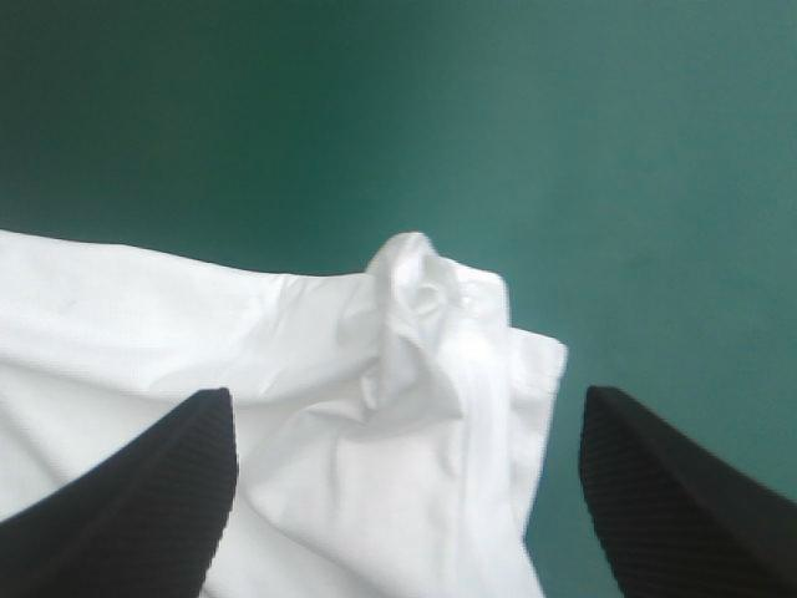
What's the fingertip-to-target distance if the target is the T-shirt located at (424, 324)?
159 millimetres
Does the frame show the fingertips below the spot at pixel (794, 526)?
no
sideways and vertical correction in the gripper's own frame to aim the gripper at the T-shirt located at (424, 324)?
10 millimetres right, 50 millimetres down
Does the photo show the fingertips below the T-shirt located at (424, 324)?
yes
